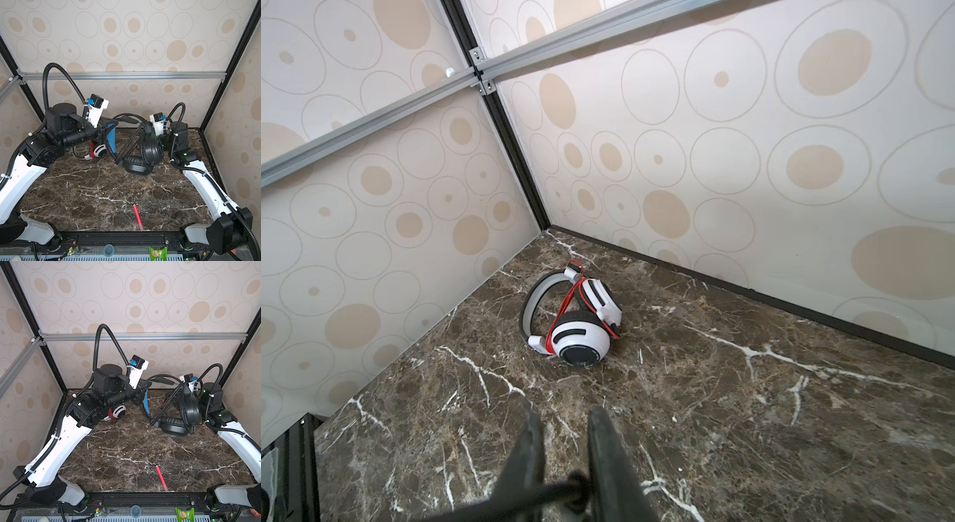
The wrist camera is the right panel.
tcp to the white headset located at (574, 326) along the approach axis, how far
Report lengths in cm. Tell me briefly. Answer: The white headset located at (574, 326) is 30.1 centimeters ahead.
